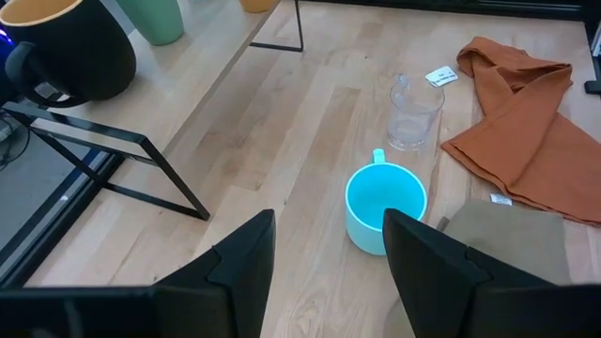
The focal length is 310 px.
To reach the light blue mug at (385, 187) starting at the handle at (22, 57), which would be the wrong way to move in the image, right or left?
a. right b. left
b
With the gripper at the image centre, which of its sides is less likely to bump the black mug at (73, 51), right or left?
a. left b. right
b
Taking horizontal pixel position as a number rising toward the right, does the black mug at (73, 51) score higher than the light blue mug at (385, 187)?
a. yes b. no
b
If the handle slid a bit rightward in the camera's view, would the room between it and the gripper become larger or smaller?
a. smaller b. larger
a
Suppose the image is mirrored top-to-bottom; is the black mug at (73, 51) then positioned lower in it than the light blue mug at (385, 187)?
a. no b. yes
b
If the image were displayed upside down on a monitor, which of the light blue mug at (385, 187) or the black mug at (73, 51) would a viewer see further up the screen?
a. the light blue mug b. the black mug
a
